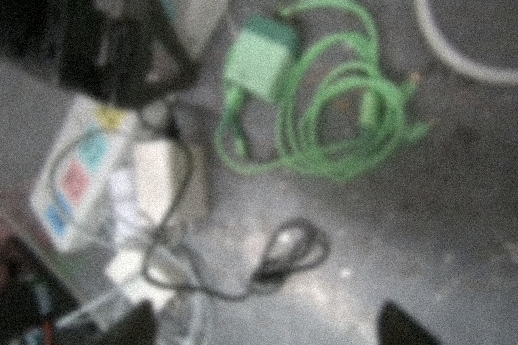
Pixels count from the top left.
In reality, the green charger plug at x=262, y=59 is 0.044 meters wide.
